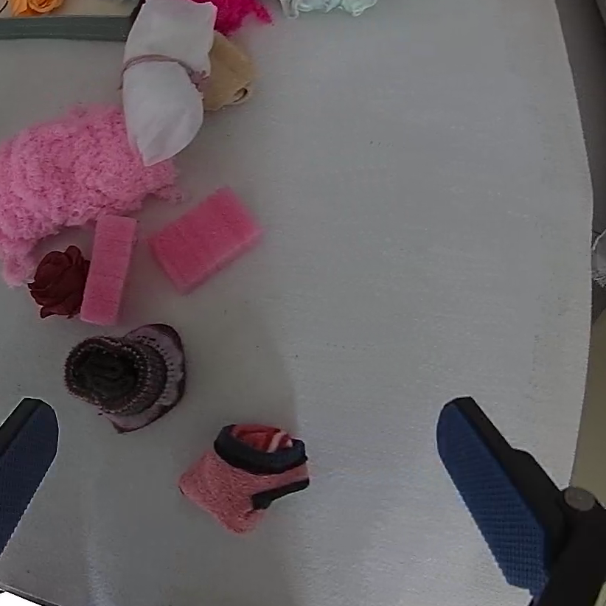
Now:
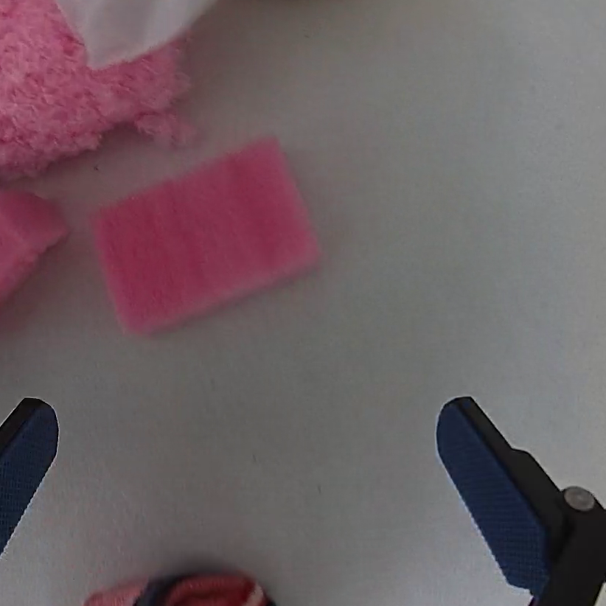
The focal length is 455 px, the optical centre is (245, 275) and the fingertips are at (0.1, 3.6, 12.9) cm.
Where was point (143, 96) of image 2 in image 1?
[163, 178]
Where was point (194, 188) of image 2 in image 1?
[197, 215]
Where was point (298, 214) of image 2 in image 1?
[246, 216]
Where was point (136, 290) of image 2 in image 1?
[177, 271]
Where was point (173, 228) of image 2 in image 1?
[191, 236]
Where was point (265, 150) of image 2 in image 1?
[225, 192]
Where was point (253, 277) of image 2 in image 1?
[232, 251]
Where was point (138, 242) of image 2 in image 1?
[176, 246]
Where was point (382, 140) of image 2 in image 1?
[278, 177]
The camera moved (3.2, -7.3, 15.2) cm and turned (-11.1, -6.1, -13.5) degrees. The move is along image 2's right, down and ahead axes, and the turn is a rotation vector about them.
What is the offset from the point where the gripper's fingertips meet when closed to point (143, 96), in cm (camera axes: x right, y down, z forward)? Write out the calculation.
Same point in image 1: (163, 178)
Lens distortion: significant, but it mostly cancels in the depth
With the camera's turn undone = (163, 178) rotated by (11.1, 6.1, 13.5) degrees = (245, 71)
Shift in x = 245 - 143 = 102 px
Pixels from centre = 245 - 245 = 0 px
Depth = (focal length · move right - pixels from centre · move ahead) / shift = (455 · 3.2 - 0 · 15.2) / 102 = (1456 - 0) / 102 = 1456 / 102 = 14.3 cm
Right of the camera ≈ -3.5 cm
Down from the camera ≈ -6.1 cm
Offset = (right, down, depth) - fingertips = (-3.5, -6.1, 14.3) - (0.1, 3.6, 12.9) = (-3.6, -9.7, 1.4) cm
Between the fingers? no
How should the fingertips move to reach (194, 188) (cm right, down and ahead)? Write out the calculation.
Same point in image 1: (197, 215)
Lens distortion: small
With the camera's turn undone = (197, 215) rotated by (11.1, 6.1, 13.5) degrees = (271, 119)
Shift in x = 271 - 194 = 77 px
Pixels from centre = 271 - 245 = 26 px
Depth = (focal length · move right - pixels from centre · move ahead) / shift = (455 · 3.2 - 26 · 15.2) / 77 = (1456 - 395.2) / 77 = 1060.8 / 77 = 13.8 cm
Right of the camera = (x - centre x) · depth / focal length = (194 - 245) · 13.8 / 455 = -1.5 cm
Down from the camera = (y - centre y) · depth / focal length = (188 - 275) · 13.8 / 455 = -2.6 cm
Offset = (right, down, depth) - fingertips = (-1.5, -2.6, 13.8) - (0.1, 3.6, 12.9) = (-1.6, -6.2, 0.9) cm
Between the fingers? no
